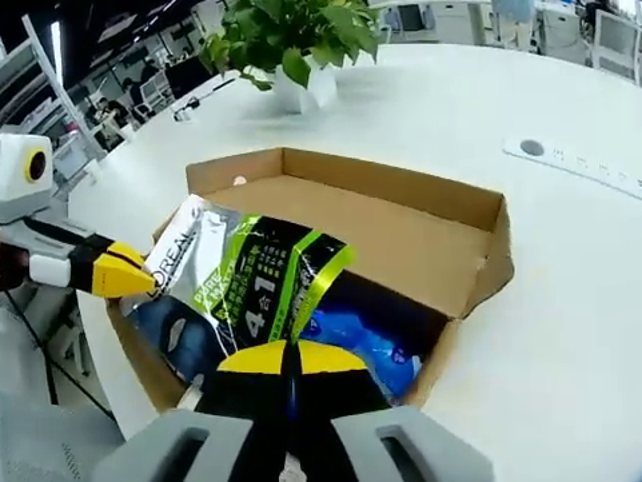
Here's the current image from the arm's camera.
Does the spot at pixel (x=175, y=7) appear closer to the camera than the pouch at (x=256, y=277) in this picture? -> no
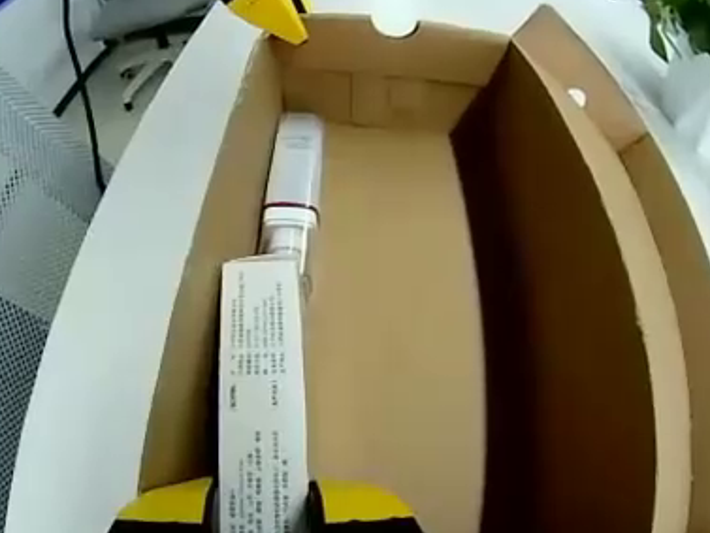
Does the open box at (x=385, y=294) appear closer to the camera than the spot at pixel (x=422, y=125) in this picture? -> yes
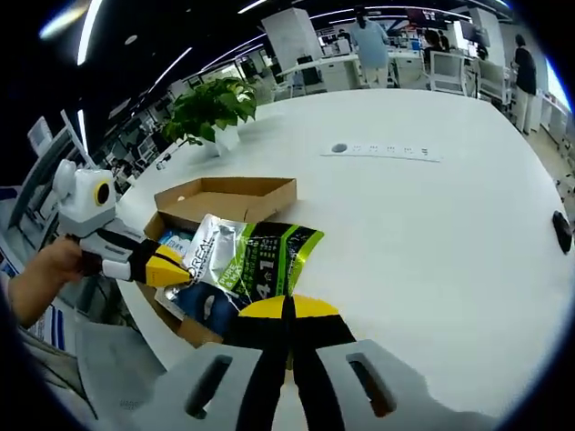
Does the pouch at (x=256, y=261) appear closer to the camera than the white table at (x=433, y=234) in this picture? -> yes
